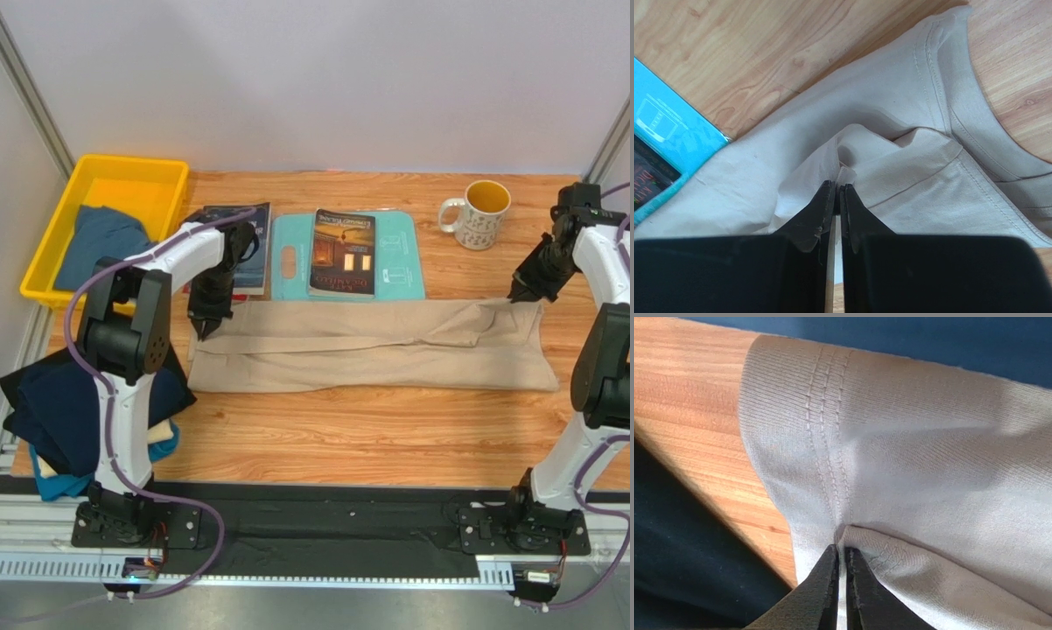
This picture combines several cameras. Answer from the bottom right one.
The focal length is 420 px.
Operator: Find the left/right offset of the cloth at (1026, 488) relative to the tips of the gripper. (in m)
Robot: right: 0.048
